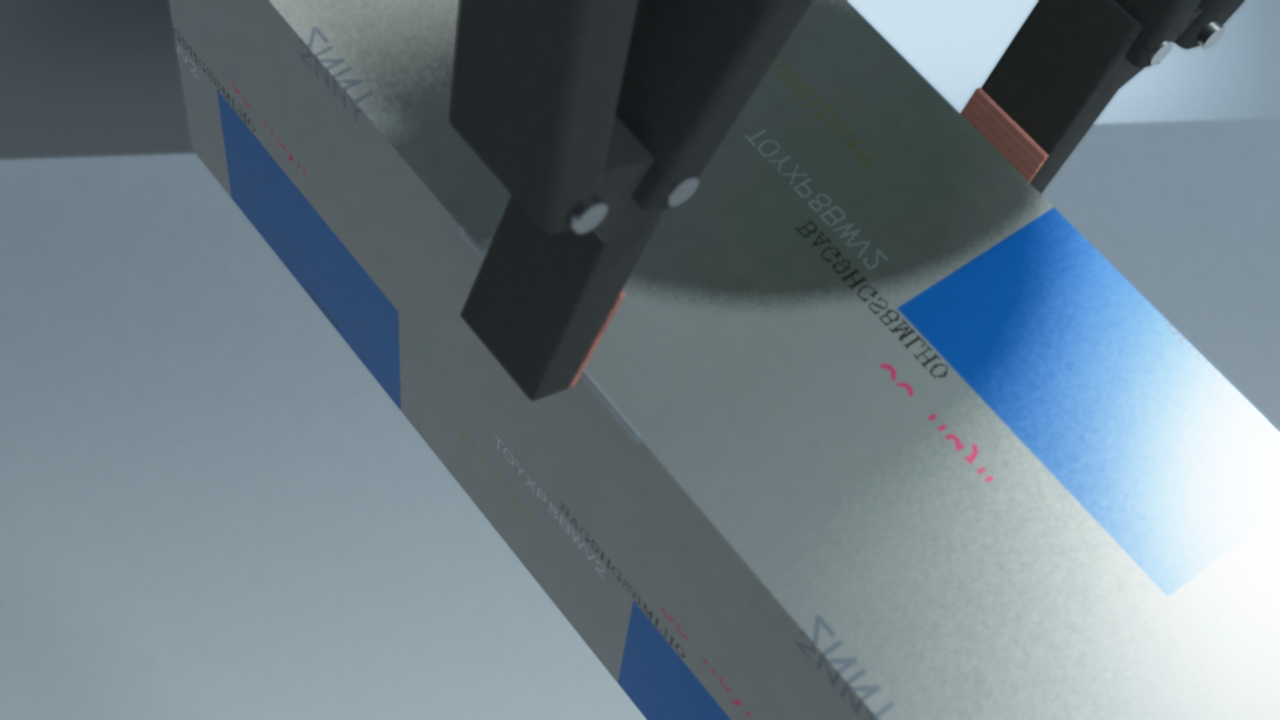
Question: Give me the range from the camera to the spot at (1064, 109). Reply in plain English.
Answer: In camera coordinates, the spot at (1064, 109) has a depth of 329 mm.

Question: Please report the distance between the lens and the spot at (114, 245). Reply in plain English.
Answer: Looking through the camera, the spot at (114, 245) is about 2557 mm away.

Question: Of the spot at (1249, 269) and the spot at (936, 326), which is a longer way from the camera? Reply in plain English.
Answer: Of the pair the spot at (1249, 269) and the spot at (936, 326), the one farther out is the spot at (1249, 269).

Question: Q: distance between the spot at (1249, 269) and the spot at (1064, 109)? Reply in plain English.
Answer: As the crow flies, the spot at (1249, 269) to the spot at (1064, 109) is 1894 mm.

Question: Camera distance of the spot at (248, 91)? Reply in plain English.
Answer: The spot at (248, 91) is at a depth of 336 mm.

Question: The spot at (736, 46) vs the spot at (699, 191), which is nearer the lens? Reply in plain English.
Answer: Looking at the spot at (736, 46) and the spot at (699, 191), the camera sits closer to the spot at (736, 46).

